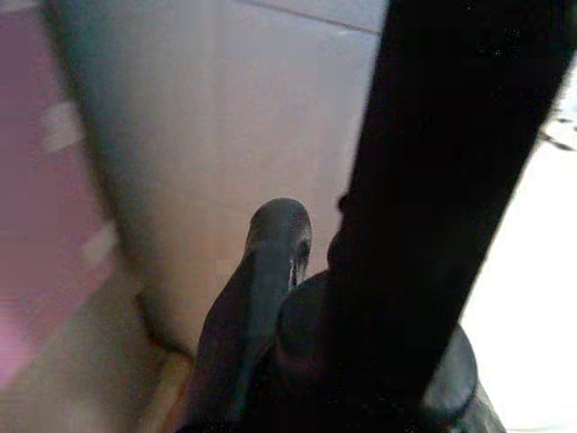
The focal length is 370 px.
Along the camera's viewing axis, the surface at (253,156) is 41.1 centimetres out.
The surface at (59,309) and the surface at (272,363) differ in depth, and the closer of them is the surface at (272,363).
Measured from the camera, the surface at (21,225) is 30.3 centimetres away.
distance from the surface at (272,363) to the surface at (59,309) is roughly 39.1 centimetres
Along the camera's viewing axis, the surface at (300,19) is 30.4 centimetres out.
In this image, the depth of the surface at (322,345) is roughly 6.2 centimetres.
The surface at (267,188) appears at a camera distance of 43.1 centimetres.
